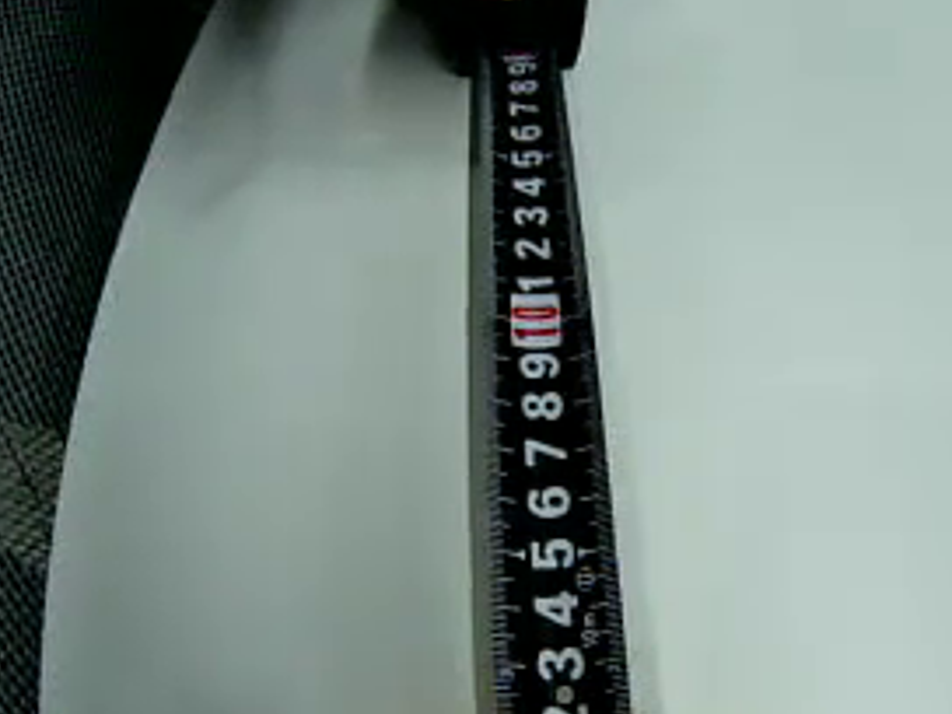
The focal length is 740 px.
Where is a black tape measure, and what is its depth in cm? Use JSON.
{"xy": [547, 572], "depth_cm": 12.2}
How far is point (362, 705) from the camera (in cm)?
13.4
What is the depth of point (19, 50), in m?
0.18
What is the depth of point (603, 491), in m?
0.13
